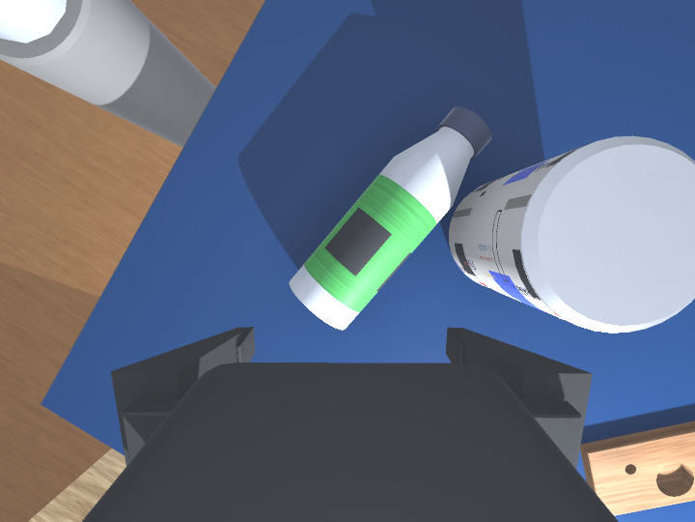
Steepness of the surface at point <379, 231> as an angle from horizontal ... 3°
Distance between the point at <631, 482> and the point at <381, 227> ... 10.1 inches
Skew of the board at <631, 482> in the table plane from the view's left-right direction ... 14°
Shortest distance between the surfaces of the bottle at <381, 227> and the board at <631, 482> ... 7.5 inches
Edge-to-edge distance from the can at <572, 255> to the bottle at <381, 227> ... 0.3 inches
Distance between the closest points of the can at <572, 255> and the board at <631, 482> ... 5.0 inches
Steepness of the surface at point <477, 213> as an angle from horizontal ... 90°
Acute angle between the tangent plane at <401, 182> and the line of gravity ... 64°
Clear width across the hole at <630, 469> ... 0.3 inches
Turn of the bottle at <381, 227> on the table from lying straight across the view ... 50°
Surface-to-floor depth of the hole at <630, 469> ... 0.2 inches
